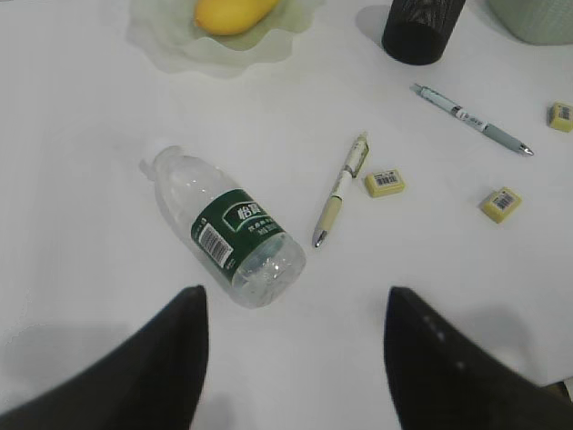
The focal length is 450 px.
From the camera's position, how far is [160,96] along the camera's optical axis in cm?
47.8

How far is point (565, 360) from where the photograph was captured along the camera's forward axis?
0.359 meters

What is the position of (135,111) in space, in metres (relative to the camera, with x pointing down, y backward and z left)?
(-0.108, -0.464, 0.157)

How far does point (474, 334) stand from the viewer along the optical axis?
36.5cm

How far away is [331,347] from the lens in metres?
0.350

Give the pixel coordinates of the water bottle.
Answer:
(229, 226)

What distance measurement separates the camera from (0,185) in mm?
405

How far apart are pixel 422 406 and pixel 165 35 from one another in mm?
501

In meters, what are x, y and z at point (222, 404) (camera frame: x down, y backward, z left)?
(0.133, -0.323, 0.045)

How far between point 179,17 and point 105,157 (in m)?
0.209

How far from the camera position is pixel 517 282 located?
1.287 ft

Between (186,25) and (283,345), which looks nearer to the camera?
(283,345)

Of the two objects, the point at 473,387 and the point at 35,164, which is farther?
the point at 35,164

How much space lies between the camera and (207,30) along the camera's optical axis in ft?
1.686

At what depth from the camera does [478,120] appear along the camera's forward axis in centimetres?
48.3

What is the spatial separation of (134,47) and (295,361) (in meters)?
0.395

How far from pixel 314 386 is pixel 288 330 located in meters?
0.045

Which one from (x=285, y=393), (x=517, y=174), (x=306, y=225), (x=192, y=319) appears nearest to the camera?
(x=192, y=319)
